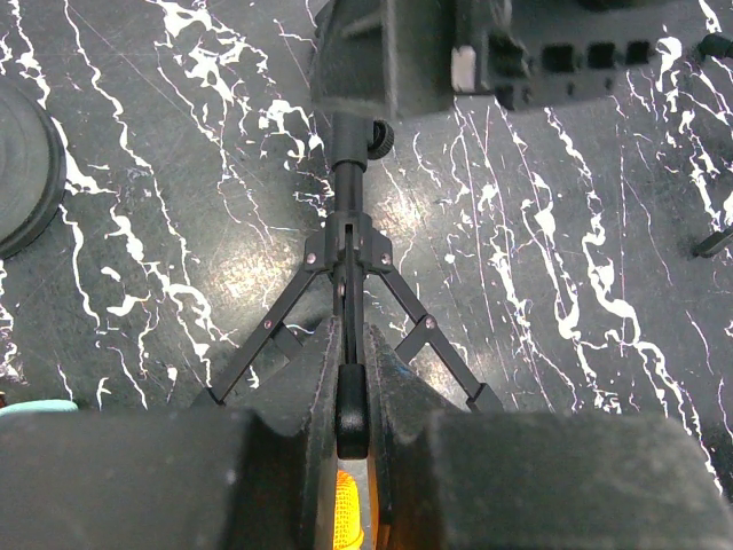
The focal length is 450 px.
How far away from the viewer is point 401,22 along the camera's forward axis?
104 millimetres

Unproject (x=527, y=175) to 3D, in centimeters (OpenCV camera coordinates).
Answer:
(12.2, -7.4, 32.2)

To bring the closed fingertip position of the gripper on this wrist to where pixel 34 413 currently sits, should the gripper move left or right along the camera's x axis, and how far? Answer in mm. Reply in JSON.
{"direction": "left", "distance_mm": 23}

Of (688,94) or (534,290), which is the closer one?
(534,290)

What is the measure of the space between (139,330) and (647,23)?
0.883 ft

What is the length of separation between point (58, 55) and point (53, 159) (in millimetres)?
69

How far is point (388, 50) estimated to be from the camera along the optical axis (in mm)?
106

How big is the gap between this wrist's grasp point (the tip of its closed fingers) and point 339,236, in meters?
0.062

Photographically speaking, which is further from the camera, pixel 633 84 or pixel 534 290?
pixel 633 84

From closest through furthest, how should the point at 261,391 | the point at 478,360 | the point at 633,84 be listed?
the point at 261,391, the point at 478,360, the point at 633,84

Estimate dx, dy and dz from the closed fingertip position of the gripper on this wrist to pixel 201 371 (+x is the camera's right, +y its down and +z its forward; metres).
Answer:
(-0.092, 0.037, 0.117)

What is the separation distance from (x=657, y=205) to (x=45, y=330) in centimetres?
42.9

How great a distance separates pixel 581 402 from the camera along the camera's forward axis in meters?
0.318

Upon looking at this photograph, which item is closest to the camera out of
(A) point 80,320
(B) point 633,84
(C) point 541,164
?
(A) point 80,320

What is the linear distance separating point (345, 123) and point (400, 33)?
0.387 ft

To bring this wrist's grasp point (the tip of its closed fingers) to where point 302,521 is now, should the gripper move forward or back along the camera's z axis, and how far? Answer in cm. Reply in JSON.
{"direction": "back", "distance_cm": 8.0}

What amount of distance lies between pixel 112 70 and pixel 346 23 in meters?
0.198

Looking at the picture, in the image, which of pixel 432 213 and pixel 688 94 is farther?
pixel 688 94

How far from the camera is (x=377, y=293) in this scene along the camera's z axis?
29.2 centimetres

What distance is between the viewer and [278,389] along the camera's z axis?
8.9cm

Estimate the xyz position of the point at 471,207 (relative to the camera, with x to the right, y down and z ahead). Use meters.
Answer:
(0.078, -0.049, 0.311)

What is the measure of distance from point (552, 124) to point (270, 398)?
324mm

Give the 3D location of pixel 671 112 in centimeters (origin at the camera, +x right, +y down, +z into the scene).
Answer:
(25.0, -13.2, 35.4)

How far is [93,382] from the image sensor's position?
0.253 m

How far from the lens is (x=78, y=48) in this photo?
26.5cm

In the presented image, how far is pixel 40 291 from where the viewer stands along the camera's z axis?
0.251 m

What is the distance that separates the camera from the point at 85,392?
252 millimetres
